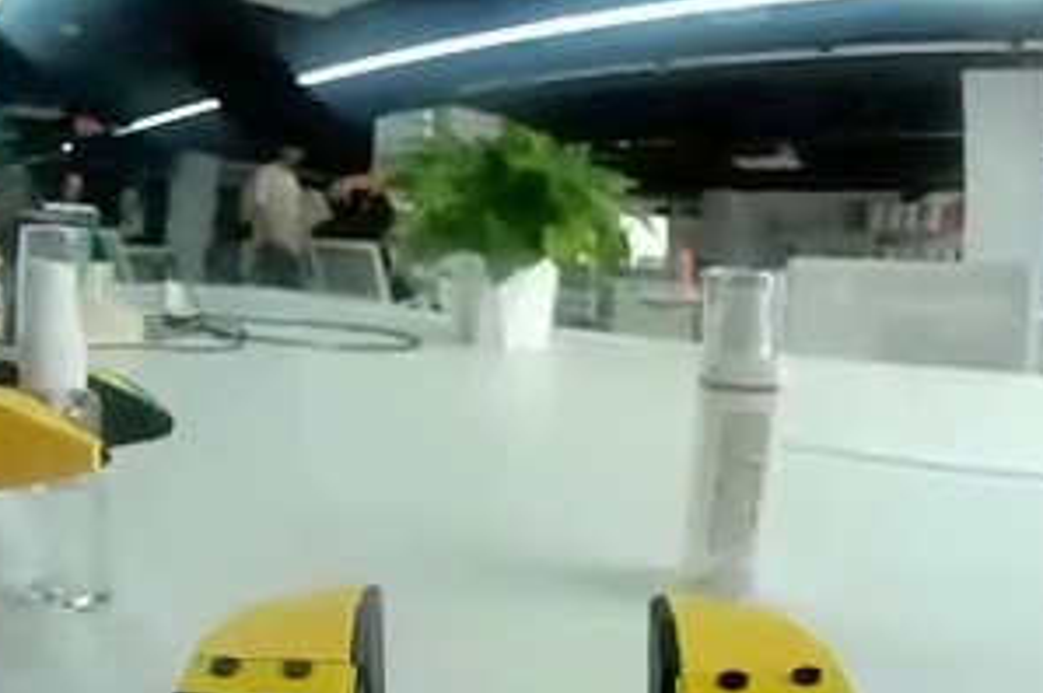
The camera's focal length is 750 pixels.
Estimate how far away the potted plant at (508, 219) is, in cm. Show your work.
True size ≈ 24.5 cm
Opposite edges: (453, 277), (576, 148)
Size in pixels = √((576 − 453)² + (277 − 148)²) = 178 px
Distance from the camera = focal length × true size / size in pixels = 750 × 24.5 / 178 = 103.2 cm
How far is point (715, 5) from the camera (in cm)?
408.6
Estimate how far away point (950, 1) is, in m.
3.86
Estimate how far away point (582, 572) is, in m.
0.28
